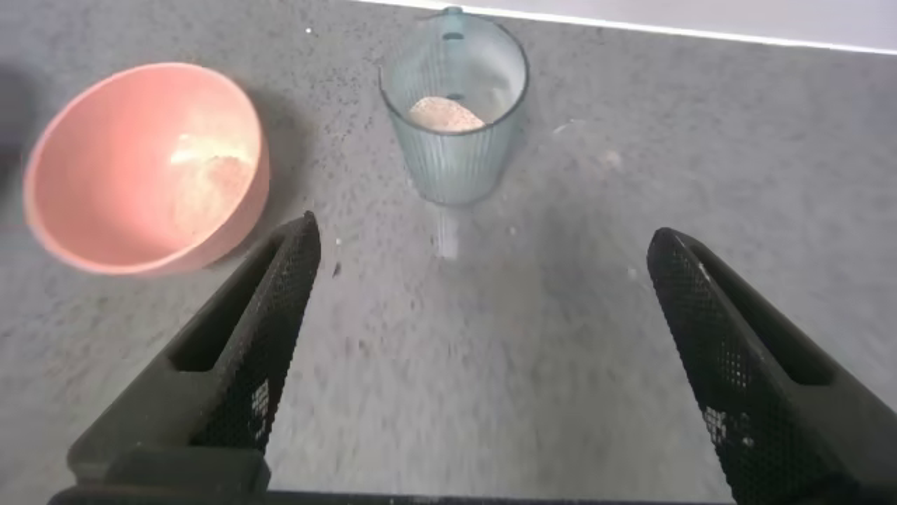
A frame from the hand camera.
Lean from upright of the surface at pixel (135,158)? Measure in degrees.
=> 30 degrees
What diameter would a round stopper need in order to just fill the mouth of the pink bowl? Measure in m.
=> 0.14 m
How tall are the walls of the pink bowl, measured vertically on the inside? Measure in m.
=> 0.06 m
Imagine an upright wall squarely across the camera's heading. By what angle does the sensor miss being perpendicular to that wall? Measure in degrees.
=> 20 degrees
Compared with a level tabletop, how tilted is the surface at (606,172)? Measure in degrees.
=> 0 degrees
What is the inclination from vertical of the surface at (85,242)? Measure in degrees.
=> 26 degrees
